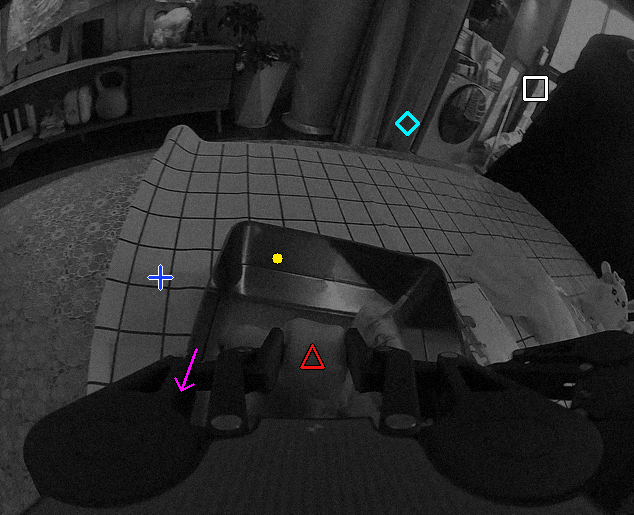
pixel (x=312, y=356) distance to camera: 0.137 metres
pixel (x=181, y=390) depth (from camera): 0.074 metres
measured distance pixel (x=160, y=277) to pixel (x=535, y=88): 3.120 metres
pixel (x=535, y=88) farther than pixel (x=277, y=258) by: 1.540 metres
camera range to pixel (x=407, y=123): 1.480 metres
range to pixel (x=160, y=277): 0.242 metres
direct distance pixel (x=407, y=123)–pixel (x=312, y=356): 1.666 metres
